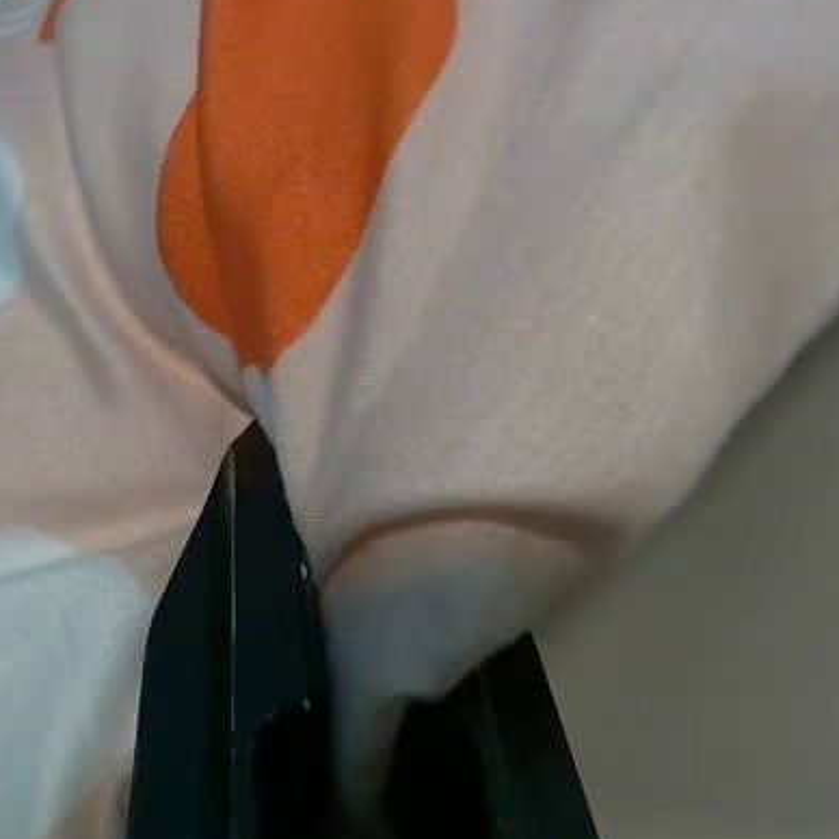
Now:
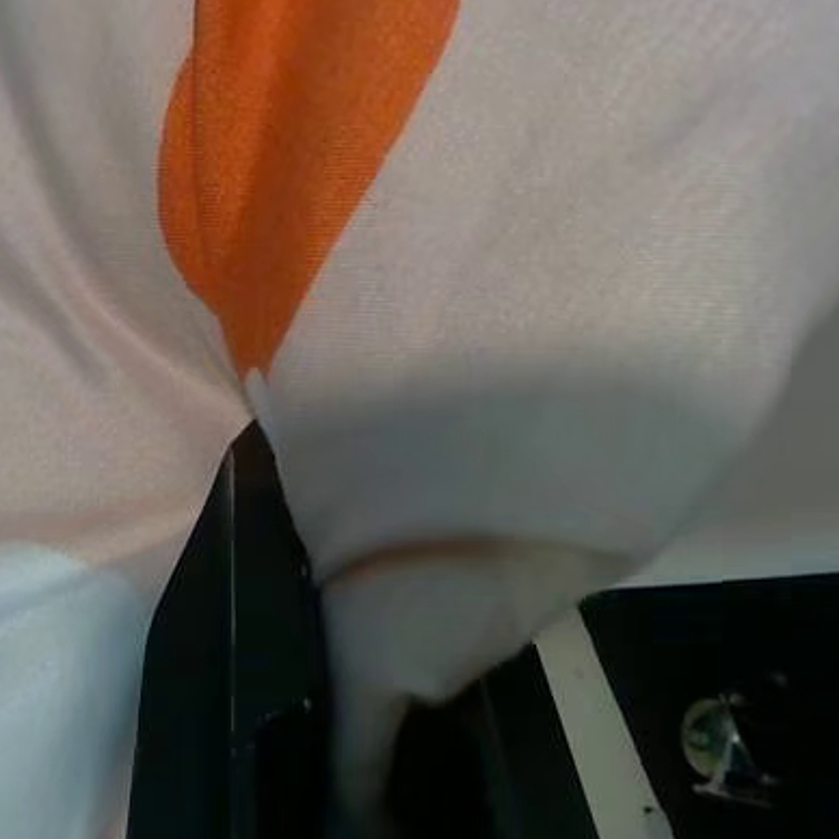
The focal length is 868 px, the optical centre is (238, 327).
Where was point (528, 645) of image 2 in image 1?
on the gripper
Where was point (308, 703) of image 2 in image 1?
on the gripper
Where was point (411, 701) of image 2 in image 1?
on the gripper
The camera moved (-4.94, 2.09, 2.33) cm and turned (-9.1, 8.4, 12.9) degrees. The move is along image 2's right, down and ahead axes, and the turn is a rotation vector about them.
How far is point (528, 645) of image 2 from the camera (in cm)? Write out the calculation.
Same point in image 1: it moves with the camera, so can't triangulate
Estimated depth: about 6.8 cm
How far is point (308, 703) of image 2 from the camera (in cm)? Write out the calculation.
Same point in image 1: it moves with the camera, so can't triangulate
Estimated depth: about 6.6 cm
